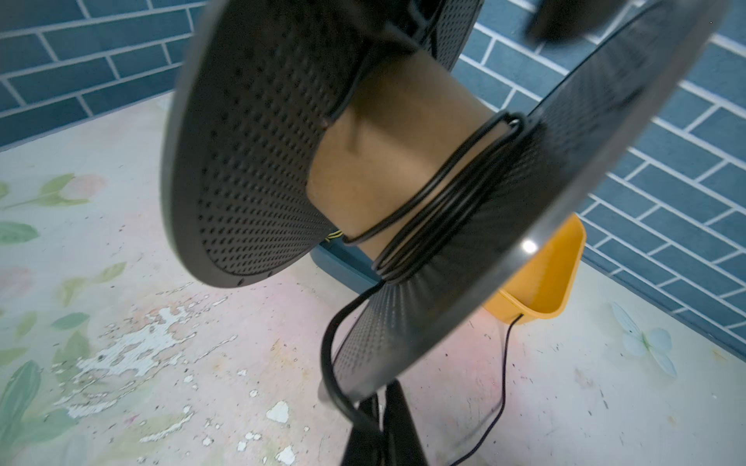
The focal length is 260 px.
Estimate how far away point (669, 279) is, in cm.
46.5
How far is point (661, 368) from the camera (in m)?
0.402
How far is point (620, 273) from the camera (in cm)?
50.6
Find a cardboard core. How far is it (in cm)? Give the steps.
Location: (413, 113)
Edges: (319, 209), (449, 74)
Size in the image = sqrt((449 - 319)**2 + (209 - 74)**2) = 187 px
True size ~ 7.5 cm
Depth = focal length * true size / size in the image = 260 * 7.5 / 187 = 10.4 cm
